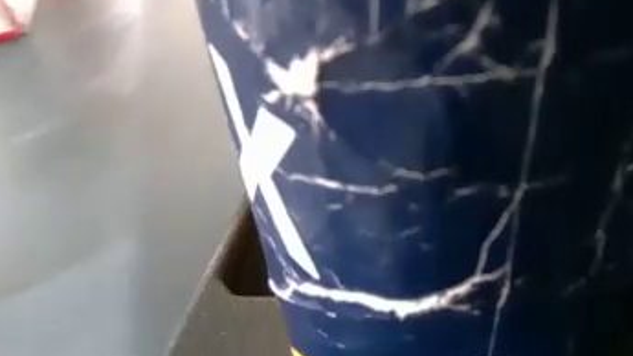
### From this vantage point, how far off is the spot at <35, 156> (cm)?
27.3

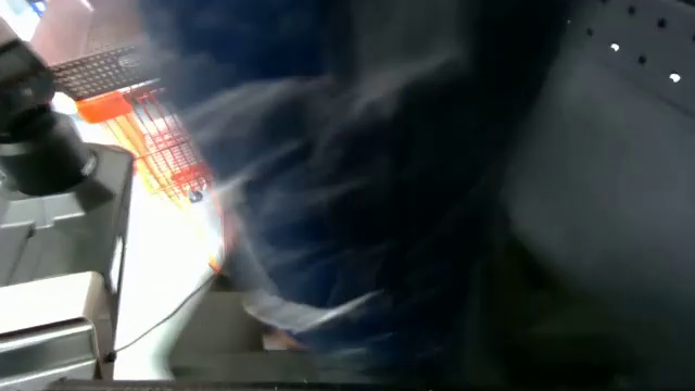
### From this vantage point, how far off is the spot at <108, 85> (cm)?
60.7

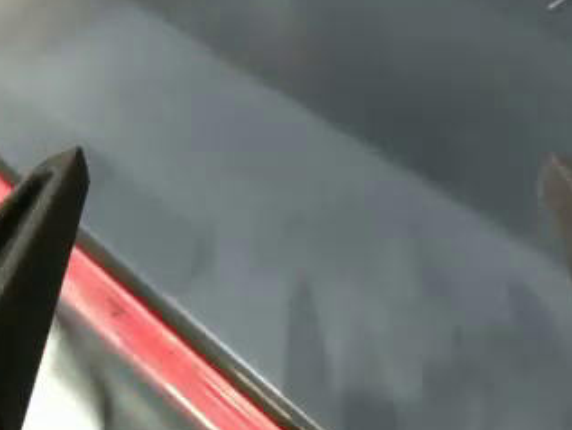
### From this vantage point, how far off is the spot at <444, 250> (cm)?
31.6

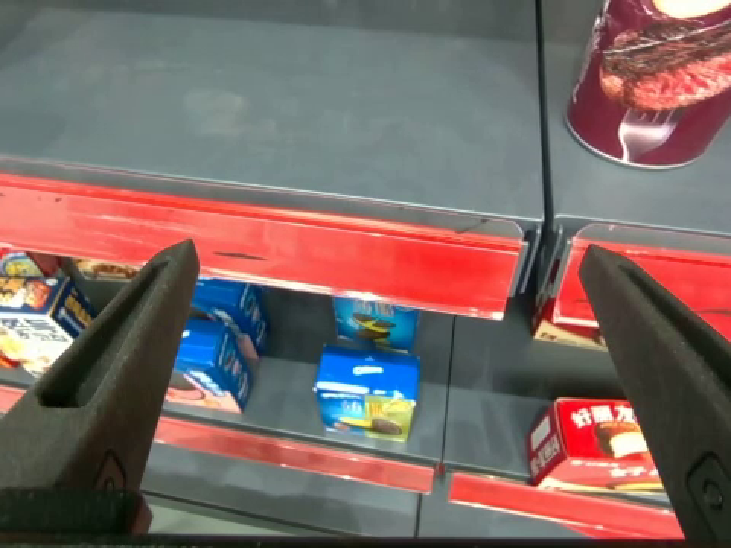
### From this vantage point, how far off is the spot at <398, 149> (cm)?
23.7

